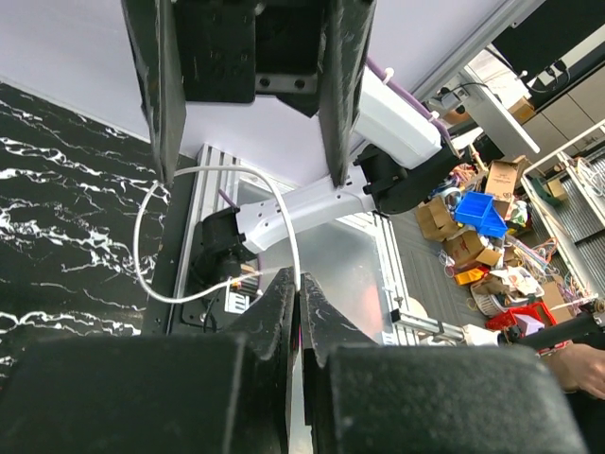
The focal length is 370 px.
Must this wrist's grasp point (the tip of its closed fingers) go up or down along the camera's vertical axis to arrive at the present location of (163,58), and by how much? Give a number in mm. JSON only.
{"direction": "up", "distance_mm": 87}

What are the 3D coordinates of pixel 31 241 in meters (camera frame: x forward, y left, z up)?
(0.507, 0.379, -0.015)

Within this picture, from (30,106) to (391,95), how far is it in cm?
60.3

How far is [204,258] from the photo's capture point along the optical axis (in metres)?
0.583

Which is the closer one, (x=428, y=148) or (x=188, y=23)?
(x=188, y=23)

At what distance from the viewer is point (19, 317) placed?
1.492 ft

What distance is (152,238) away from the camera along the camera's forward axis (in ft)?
2.036

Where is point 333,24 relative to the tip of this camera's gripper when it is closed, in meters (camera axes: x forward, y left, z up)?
(0.005, -0.014, 0.106)

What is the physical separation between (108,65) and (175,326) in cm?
47.7

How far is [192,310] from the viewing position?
0.583m

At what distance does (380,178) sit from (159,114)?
383 millimetres

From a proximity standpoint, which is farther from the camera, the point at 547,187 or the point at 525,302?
the point at 547,187

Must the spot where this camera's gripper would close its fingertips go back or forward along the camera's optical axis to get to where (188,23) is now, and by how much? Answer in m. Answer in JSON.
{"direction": "forward", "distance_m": 0.029}

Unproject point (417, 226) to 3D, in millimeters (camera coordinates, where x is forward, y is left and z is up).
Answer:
(3041, -937, 33)

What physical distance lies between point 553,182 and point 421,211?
1.653m

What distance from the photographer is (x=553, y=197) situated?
3636mm

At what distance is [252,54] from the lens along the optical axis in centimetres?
19.1

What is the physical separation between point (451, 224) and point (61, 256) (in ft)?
9.262

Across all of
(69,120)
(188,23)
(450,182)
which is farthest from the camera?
(450,182)

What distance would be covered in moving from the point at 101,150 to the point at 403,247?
7.807 feet

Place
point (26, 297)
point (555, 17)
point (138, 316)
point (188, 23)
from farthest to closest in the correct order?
1. point (555, 17)
2. point (138, 316)
3. point (26, 297)
4. point (188, 23)

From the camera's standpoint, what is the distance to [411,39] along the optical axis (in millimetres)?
656

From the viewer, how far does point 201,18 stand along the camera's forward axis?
17.7 cm

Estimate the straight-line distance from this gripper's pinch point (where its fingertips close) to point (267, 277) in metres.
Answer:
0.025

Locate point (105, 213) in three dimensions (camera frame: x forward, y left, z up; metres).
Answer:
(0.593, 0.322, 0.028)

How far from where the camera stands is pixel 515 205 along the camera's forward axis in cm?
315.9

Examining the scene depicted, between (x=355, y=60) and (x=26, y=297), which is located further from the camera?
(x=26, y=297)
